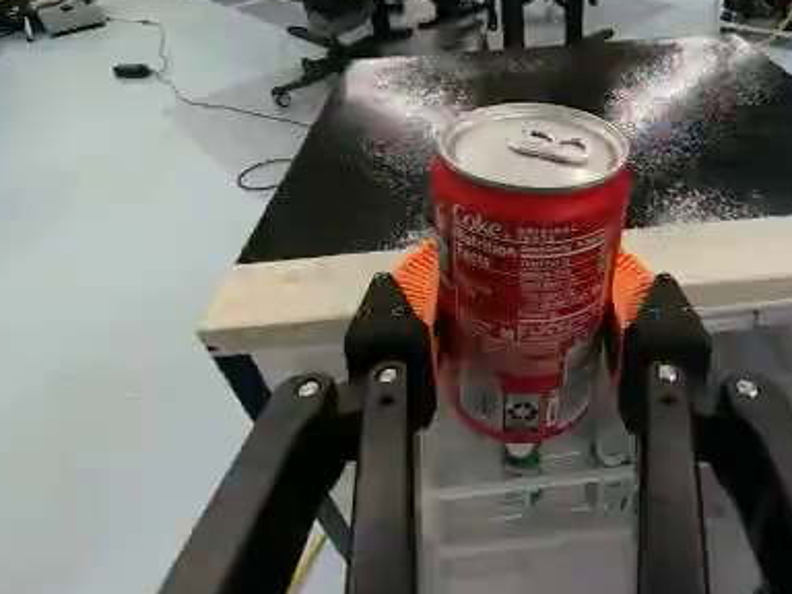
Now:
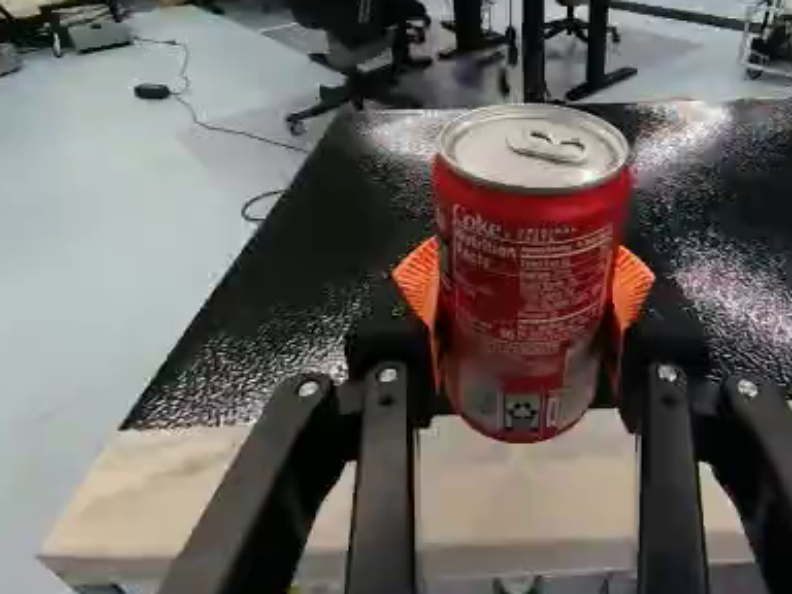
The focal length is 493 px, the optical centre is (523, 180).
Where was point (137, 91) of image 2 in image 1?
[116, 71]
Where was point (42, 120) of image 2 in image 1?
[24, 104]
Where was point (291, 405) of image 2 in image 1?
on the gripper
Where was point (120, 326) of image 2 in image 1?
[134, 290]
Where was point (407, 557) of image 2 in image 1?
on the gripper
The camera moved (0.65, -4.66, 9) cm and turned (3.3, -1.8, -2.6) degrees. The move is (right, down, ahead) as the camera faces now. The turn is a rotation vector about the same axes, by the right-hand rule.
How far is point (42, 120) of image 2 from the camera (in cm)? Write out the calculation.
Same point in image 1: (24, 104)
Lens distortion: too large to triangulate
Depth ~ 242.5 cm
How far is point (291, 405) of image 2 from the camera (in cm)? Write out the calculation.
Same point in image 1: it moves with the camera, so can't triangulate
Depth ~ 11.8 cm
